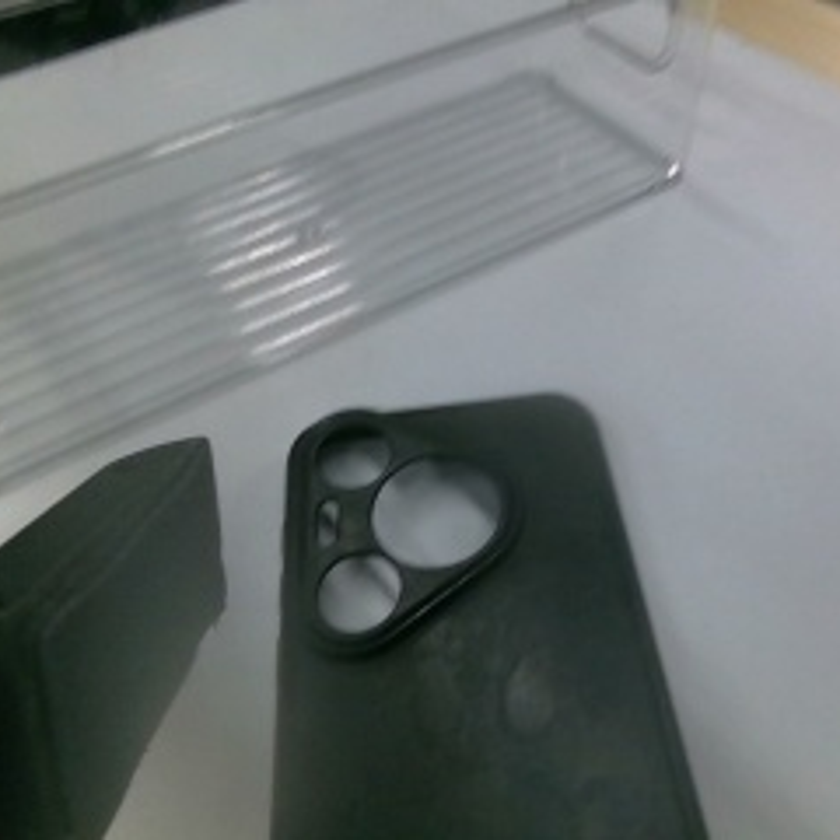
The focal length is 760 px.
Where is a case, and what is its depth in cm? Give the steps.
Pixel: (477, 631)
Opposite edges: (281, 617), (645, 617)
Size in the image = 645 - 281 = 364 px
Physical size ≈ 7.5 cm
Depth = focal length · physical size / size in the image = 760 · 7.5 / 364 = 15.7 cm
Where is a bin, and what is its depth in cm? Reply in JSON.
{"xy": [225, 246], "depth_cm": 25.4}
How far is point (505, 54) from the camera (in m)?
0.33
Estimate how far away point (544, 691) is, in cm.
14.7
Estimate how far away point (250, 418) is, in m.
0.21
